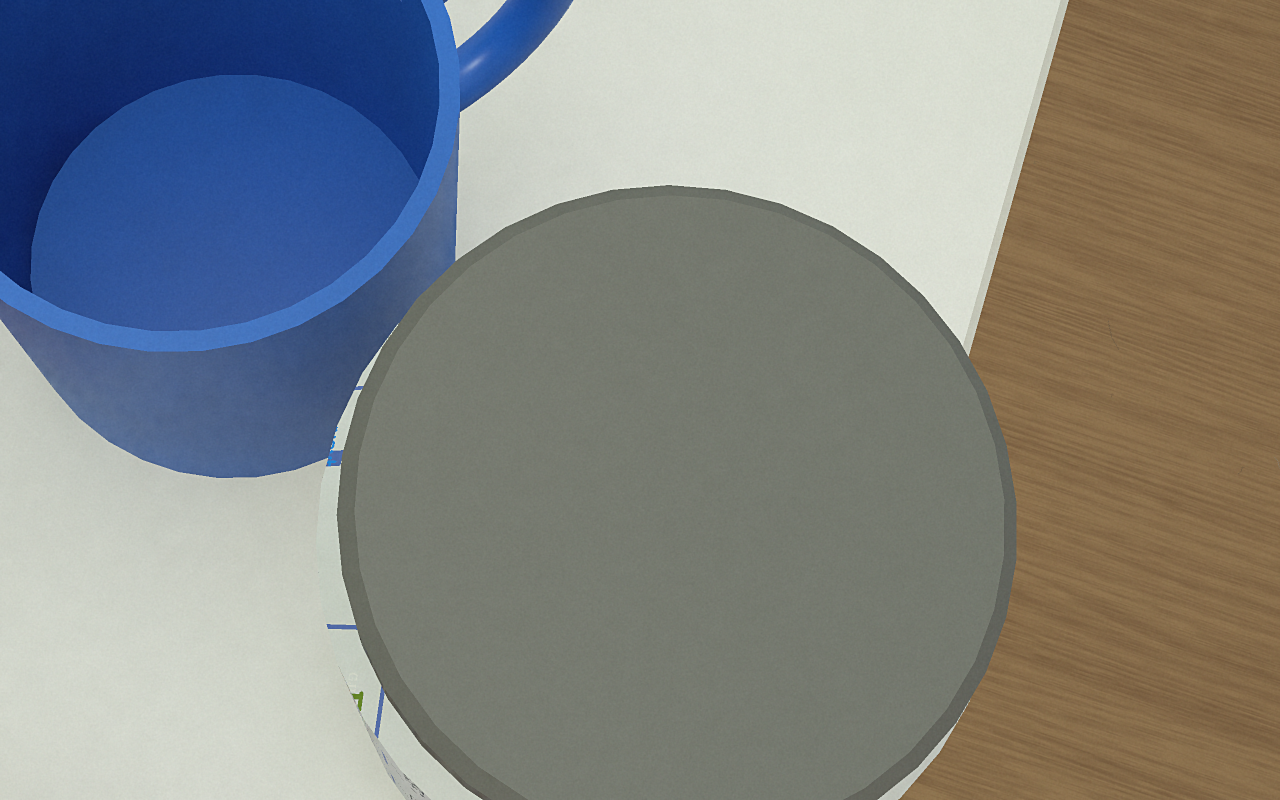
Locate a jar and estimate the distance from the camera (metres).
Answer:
(666, 514), 0.215 metres

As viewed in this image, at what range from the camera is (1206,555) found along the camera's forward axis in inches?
45.07

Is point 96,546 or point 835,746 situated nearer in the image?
point 835,746

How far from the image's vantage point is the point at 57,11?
1.044 ft

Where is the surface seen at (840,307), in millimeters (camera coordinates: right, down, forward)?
(23, -11, 223)

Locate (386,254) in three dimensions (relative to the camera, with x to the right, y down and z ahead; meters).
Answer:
(-0.036, -0.021, 0.277)

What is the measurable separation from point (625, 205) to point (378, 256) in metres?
0.064

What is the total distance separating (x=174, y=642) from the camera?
0.346m

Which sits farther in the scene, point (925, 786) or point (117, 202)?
point (925, 786)

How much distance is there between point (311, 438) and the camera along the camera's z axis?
338mm

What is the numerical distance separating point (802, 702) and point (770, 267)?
5.0 centimetres

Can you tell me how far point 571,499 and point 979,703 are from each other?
932 millimetres

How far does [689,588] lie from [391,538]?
0.033 m

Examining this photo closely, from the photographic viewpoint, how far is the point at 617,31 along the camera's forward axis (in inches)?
15.08

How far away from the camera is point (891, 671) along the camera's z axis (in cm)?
21.3

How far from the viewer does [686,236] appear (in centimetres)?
22.3

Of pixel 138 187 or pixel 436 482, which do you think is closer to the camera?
pixel 436 482

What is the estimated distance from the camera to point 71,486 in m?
0.351
